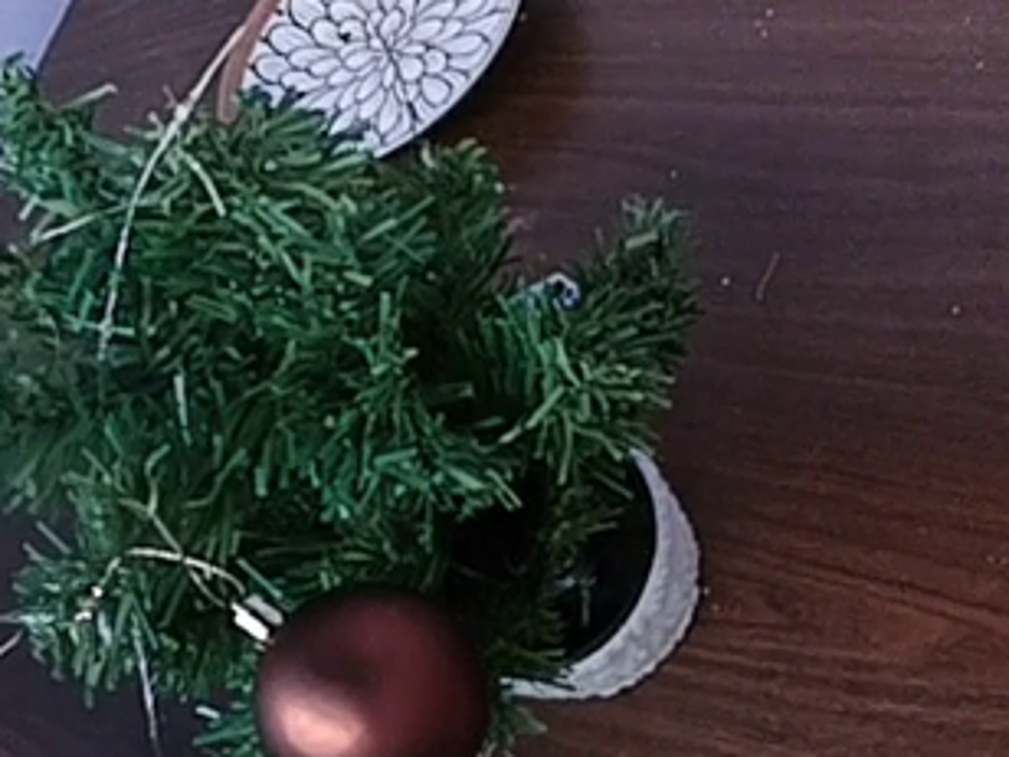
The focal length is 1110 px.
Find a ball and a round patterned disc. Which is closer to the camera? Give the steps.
Ball: at (371, 679), depth ≈ 20.9 cm
Round patterned disc: at (391, 11), depth ≈ 60.3 cm
Depths: 20.9 < 60.3
Closer to the camera: ball
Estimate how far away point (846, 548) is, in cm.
39.2
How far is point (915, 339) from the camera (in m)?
0.397
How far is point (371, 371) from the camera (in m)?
0.230
